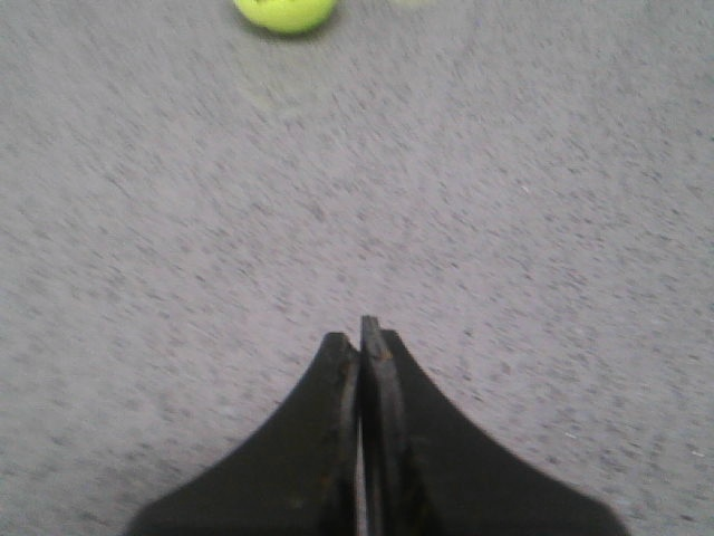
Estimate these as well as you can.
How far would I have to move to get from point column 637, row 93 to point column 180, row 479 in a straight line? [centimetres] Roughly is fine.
32 cm.
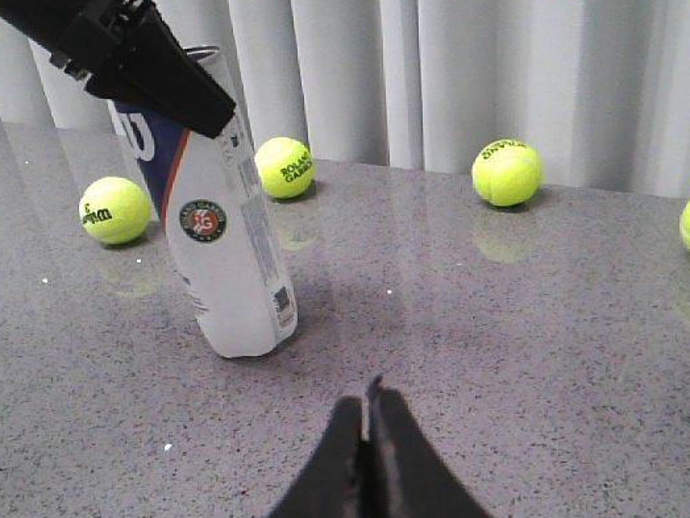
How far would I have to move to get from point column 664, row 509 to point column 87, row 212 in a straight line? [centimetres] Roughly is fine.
56 cm.
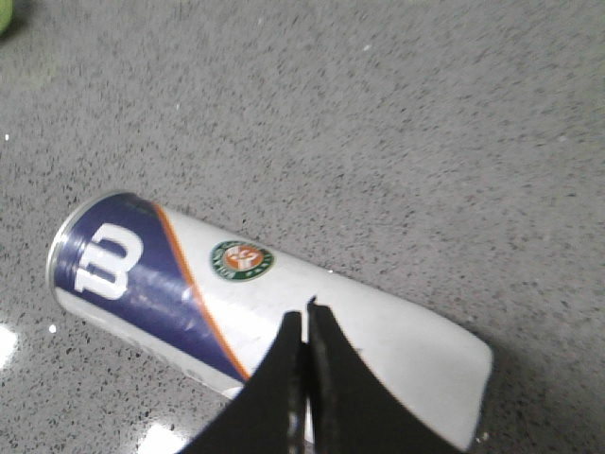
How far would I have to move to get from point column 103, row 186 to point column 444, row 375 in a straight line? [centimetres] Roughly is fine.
27 cm.
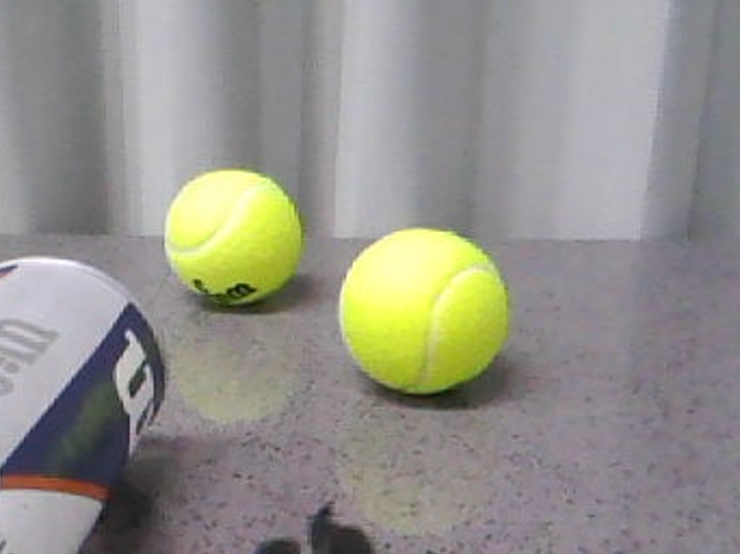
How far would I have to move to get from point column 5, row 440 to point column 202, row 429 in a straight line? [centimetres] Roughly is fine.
16 cm.
